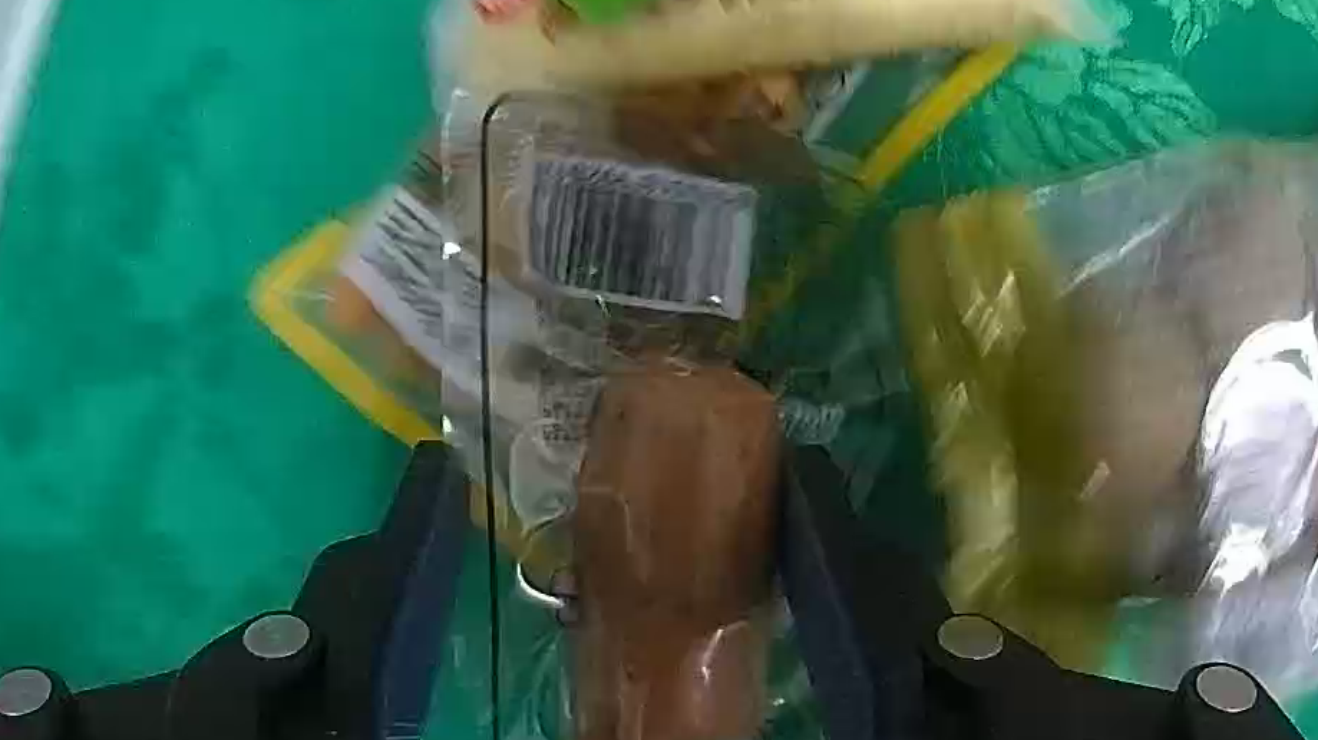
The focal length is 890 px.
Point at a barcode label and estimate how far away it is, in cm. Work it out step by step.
Pixel: (699, 251)
Endpoints: (626, 302), (647, 167)
Apparent size = sqrt((647 - 626)^2 + (302 - 167)^2) = 137 px
True size: about 1.9 cm
Distance = focal length * true size / apparent size = 890 * 1.9 / 137 = 12.3 cm
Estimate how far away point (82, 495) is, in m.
0.182
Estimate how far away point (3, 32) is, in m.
0.190
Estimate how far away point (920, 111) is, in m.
0.145
